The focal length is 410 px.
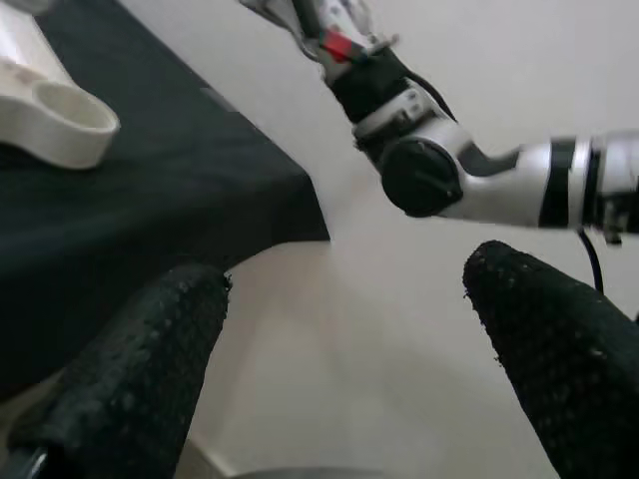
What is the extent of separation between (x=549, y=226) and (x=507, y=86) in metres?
0.292

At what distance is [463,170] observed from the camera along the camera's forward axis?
0.941ft

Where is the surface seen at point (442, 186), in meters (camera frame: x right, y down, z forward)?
(0.085, -0.036, 0.289)

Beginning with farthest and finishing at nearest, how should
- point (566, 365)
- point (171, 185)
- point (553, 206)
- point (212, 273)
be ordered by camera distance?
point (171, 185)
point (553, 206)
point (212, 273)
point (566, 365)

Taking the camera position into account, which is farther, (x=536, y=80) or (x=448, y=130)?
(x=536, y=80)

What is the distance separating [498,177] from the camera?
281mm

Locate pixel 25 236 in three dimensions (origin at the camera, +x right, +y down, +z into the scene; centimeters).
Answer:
(-20.0, -0.1, 27.3)

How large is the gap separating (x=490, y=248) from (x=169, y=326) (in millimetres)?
72

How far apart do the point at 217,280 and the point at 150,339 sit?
26 mm

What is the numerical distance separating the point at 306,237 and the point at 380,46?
394 millimetres

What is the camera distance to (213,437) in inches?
35.77

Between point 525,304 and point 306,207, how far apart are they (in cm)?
55.5

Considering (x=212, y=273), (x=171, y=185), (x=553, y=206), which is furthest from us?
(x=171, y=185)

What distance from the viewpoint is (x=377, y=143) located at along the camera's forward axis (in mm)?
315

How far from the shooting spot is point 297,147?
2.159 ft

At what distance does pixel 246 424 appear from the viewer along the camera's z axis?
0.869 meters

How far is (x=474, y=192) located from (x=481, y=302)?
212 millimetres

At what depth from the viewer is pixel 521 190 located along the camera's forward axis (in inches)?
10.82

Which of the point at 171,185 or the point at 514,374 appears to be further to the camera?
the point at 171,185

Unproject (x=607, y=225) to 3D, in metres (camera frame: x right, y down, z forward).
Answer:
(0.177, -0.008, 0.253)

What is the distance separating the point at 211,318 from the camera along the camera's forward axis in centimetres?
8.6

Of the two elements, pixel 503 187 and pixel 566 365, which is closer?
pixel 566 365

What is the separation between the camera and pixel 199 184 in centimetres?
45.8
